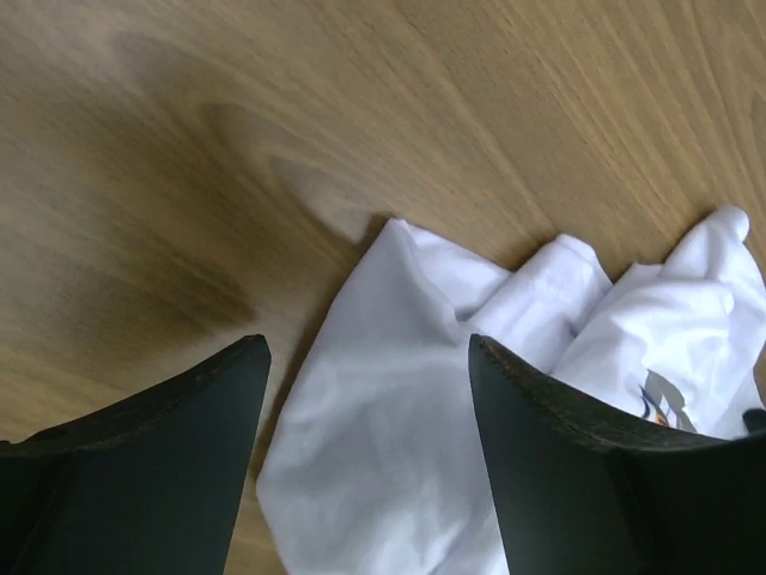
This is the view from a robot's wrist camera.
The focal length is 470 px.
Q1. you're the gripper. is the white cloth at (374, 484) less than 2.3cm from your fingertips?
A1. no

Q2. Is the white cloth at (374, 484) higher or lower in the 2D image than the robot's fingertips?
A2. lower

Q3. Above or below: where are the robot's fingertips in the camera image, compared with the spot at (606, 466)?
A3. above

